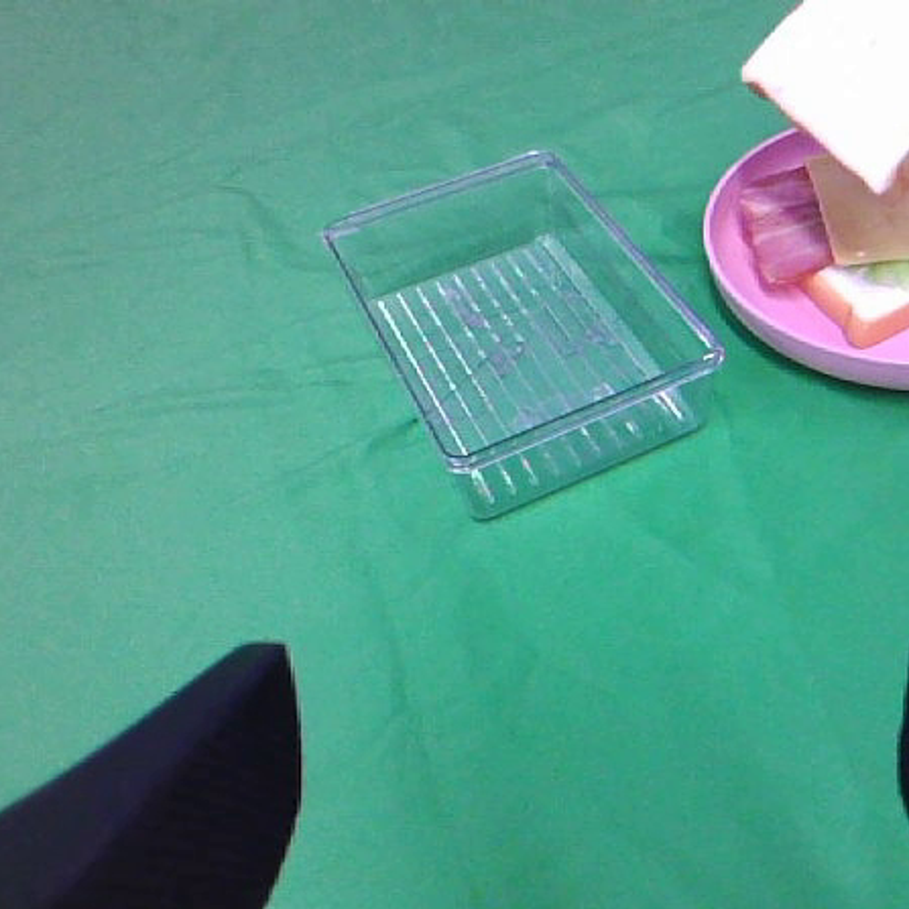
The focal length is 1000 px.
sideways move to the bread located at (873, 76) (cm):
right 11.8
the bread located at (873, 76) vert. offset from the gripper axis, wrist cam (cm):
up 6.6
